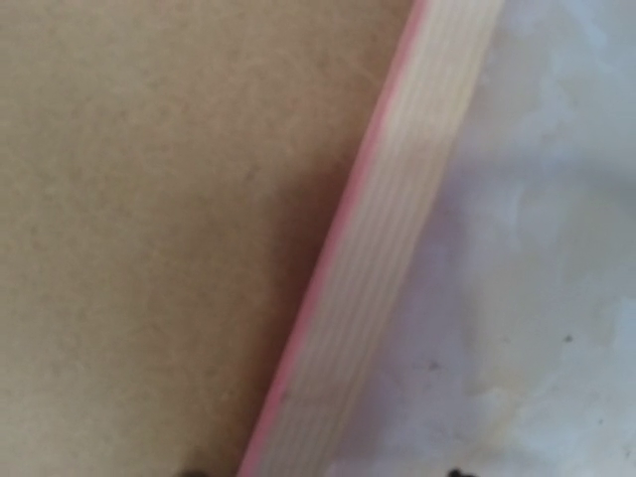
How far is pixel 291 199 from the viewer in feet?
0.315

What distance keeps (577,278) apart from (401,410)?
0.053m

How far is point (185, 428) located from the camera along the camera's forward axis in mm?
99

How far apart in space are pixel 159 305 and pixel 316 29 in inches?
2.44

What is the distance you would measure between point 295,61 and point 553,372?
0.093 meters

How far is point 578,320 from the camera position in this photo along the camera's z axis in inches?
4.53

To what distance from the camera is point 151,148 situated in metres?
0.093

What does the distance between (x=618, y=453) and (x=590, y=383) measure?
0.028m

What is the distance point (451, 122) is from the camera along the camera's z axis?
9.4cm

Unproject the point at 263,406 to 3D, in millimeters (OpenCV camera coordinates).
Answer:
(-10, 34, 99)

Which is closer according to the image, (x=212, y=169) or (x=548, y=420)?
(x=212, y=169)

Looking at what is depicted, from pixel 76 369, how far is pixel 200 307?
0.030 metres

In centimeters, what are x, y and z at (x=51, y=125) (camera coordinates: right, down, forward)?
(-5.1, -2.2, 9.1)

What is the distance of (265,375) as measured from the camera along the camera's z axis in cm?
9.9

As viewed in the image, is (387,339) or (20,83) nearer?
(20,83)

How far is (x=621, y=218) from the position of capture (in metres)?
0.113

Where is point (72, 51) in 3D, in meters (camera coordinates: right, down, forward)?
(-0.046, -0.036, 0.089)

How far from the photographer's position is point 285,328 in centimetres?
9.9

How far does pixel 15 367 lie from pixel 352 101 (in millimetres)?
88

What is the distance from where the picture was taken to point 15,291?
0.308 ft
